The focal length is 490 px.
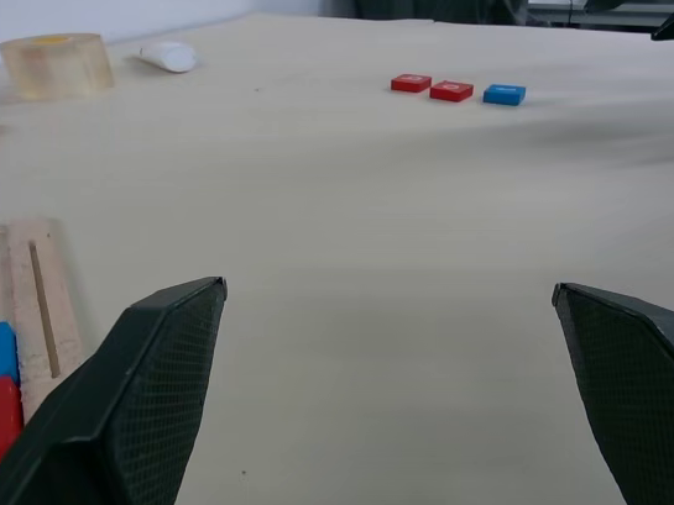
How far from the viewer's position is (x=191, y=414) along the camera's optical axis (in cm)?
8.0

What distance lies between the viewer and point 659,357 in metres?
0.067

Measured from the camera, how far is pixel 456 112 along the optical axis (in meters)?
0.424

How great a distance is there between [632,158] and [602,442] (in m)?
0.301

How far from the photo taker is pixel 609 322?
81 millimetres

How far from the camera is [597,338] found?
3.30 inches

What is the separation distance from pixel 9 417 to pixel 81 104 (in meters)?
0.434

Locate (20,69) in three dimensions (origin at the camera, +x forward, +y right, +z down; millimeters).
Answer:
(507, -321, -186)

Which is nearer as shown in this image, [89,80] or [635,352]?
[635,352]

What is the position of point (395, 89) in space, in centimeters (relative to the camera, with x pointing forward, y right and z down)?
(50.4, 6.0, -16.8)

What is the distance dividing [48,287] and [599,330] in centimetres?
22.3

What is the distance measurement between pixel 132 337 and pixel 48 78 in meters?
0.551

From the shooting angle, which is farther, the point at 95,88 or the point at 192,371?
the point at 95,88

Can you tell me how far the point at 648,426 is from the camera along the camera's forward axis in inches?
2.63

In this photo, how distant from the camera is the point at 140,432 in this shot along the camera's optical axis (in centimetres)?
6.3

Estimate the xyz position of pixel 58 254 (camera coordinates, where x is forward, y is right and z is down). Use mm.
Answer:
(244, -137, 1)

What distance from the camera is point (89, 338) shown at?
18.8 cm

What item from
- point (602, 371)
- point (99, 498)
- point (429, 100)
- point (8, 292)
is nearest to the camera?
point (99, 498)

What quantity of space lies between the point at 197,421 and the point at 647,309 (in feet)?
0.253

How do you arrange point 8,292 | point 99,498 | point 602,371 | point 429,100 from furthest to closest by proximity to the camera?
1. point 429,100
2. point 8,292
3. point 602,371
4. point 99,498

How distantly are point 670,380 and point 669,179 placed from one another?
28.4cm

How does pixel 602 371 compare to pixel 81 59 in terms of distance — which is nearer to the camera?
pixel 602 371

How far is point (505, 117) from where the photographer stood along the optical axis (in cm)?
40.5
